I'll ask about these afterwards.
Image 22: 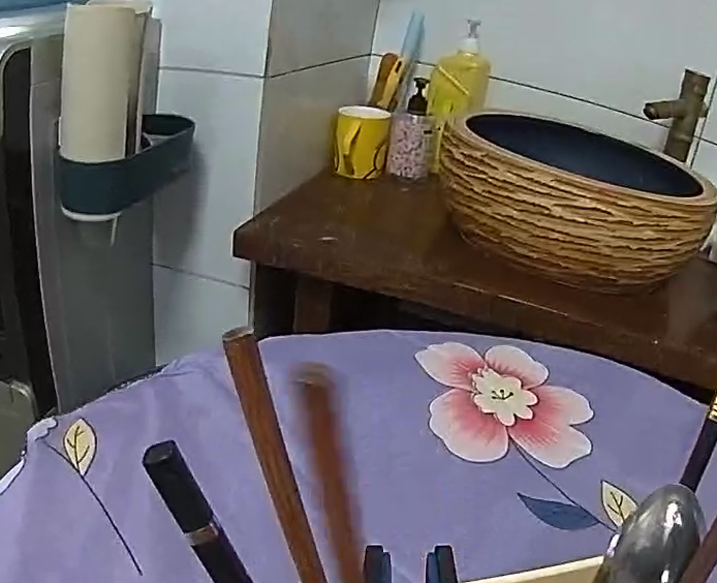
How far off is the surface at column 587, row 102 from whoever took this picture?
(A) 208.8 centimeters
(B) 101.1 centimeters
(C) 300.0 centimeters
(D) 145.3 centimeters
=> (B)
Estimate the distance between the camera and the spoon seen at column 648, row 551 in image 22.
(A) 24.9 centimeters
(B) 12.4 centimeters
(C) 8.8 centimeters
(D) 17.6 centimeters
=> (D)
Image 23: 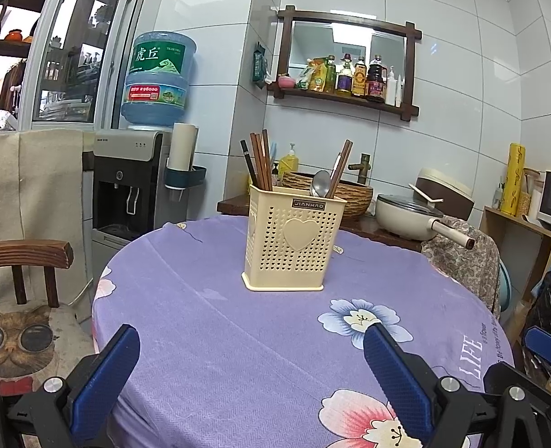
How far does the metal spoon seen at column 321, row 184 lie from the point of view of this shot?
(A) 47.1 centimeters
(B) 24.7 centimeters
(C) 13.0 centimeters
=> (A)
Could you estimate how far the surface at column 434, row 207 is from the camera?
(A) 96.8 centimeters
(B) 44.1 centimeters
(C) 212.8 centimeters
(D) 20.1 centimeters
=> (A)
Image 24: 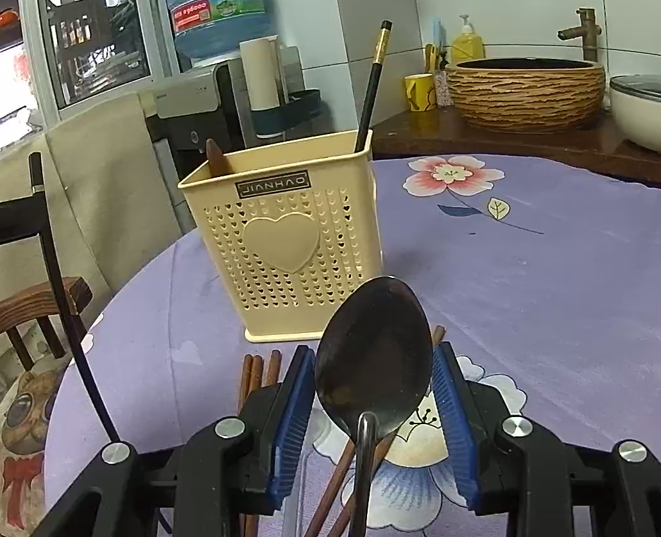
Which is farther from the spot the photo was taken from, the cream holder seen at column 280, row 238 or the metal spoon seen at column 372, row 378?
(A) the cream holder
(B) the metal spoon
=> (A)
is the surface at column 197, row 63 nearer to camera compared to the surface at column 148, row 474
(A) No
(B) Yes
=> (A)
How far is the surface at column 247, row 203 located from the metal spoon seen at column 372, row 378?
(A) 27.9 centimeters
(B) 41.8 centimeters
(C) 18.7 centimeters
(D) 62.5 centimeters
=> (C)
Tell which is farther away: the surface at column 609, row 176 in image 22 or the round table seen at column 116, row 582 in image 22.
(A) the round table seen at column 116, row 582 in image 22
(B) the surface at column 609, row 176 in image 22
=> (B)
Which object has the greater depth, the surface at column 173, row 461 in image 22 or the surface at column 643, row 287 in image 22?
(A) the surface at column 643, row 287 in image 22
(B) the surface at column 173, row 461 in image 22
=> (A)
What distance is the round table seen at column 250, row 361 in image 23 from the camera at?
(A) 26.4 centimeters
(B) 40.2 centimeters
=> (A)
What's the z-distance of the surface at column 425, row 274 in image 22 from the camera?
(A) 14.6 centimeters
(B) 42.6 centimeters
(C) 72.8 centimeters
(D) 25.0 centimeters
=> (C)
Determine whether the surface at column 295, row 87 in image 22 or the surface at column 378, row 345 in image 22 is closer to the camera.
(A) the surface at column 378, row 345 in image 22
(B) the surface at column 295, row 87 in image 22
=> (A)
